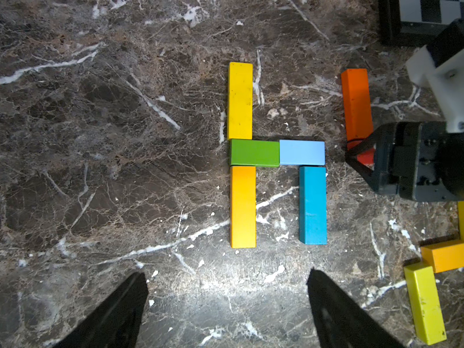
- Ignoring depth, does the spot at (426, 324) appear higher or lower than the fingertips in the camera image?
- The spot at (426, 324) is lower in the camera image.
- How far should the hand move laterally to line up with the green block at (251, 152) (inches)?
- Roughly 1.3 in to the right.
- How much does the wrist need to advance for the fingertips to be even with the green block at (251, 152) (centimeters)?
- That'd be 15.7 cm.
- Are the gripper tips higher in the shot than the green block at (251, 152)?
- No.
